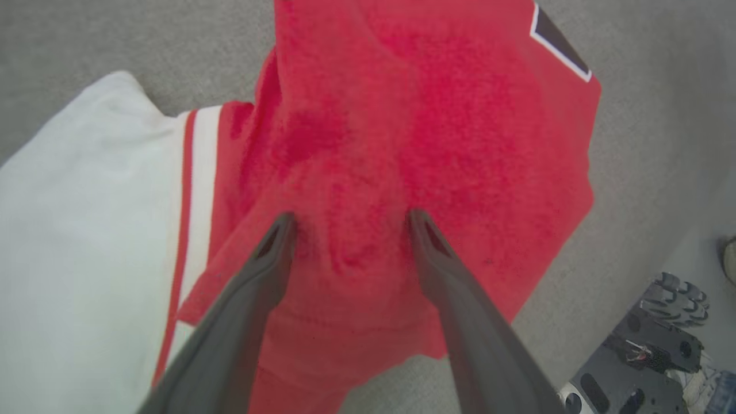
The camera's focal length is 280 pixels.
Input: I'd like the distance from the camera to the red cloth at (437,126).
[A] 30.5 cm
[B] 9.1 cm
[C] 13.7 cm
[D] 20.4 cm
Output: C
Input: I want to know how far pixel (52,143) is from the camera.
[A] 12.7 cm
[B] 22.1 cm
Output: A
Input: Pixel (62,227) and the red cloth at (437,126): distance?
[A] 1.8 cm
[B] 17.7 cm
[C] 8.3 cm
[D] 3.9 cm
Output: B
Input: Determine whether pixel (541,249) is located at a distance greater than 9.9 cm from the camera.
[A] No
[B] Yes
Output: B
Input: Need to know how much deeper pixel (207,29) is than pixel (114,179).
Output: 2.5 cm.
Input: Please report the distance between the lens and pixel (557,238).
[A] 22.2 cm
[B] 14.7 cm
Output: B
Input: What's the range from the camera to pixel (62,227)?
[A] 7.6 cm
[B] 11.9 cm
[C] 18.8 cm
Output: B
